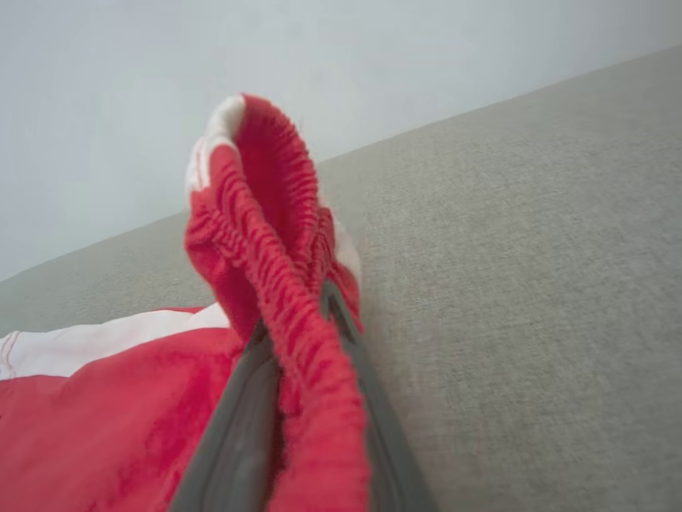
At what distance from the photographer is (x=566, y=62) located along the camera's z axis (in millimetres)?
468

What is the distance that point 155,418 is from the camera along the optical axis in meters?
0.144

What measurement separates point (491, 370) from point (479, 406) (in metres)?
0.015

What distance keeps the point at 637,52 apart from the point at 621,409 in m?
0.536

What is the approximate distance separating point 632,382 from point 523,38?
47.7 centimetres

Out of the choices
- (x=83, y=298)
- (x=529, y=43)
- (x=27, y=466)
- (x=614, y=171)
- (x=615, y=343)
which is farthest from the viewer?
(x=529, y=43)

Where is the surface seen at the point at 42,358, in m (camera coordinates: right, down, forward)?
(-0.192, 0.065, 0.205)

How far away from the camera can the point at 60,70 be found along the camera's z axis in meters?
0.487

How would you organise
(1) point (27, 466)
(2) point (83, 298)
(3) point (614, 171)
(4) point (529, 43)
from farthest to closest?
(4) point (529, 43) → (2) point (83, 298) → (3) point (614, 171) → (1) point (27, 466)

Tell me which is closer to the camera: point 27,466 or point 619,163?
point 27,466

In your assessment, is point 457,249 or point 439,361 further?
point 457,249

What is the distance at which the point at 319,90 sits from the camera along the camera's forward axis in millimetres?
497

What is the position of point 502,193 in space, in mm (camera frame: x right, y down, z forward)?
(94, -36, 212)

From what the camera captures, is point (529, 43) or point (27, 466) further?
point (529, 43)

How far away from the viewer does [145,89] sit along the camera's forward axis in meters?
0.500

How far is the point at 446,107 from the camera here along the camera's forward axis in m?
0.506

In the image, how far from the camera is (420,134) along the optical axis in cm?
33.8

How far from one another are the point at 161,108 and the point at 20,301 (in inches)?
12.83

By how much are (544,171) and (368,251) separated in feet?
0.375

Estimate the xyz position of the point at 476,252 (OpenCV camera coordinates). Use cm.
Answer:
(6.8, -0.1, 18.0)

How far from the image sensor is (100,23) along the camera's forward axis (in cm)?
45.5

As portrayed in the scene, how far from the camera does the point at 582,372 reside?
123 mm

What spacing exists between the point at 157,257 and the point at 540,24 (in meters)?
0.512
